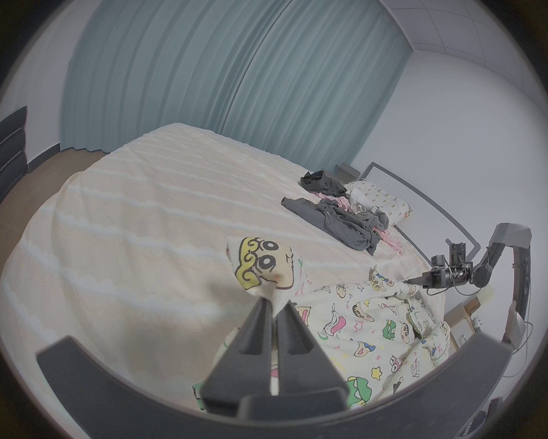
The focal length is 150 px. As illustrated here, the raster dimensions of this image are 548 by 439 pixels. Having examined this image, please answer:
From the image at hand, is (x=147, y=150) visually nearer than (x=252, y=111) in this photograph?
Yes

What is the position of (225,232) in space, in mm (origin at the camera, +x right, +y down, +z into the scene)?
(-79, 22, 239)

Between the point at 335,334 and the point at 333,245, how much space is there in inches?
9.48

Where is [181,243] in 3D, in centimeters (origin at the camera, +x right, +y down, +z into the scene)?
(-12.5, 3.2, 18.2)

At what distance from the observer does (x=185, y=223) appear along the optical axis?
0.211 meters

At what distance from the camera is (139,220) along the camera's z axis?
0.169m

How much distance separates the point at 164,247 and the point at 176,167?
27.0cm

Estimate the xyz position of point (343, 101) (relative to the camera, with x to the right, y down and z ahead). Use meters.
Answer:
(0.757, -1.267, 1.236)

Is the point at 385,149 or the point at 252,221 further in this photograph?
the point at 385,149

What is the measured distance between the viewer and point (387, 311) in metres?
0.221

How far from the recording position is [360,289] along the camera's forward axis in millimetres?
235

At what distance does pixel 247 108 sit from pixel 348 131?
4.037ft

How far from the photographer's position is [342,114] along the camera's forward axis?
1338 millimetres

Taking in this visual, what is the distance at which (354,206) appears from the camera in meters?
0.658

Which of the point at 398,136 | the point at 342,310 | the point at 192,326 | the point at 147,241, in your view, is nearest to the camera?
the point at 192,326

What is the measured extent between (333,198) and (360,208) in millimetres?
145

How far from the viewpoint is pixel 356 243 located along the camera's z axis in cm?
41.4

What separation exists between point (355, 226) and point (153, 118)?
1539 mm

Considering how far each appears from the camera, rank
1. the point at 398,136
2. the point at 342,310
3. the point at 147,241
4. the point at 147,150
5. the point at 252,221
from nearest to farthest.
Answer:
the point at 147,241
the point at 342,310
the point at 252,221
the point at 147,150
the point at 398,136

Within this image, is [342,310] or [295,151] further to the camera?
[295,151]

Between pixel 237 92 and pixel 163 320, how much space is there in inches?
55.40

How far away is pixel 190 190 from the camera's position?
28.5 centimetres

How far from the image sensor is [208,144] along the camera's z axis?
1.964 ft
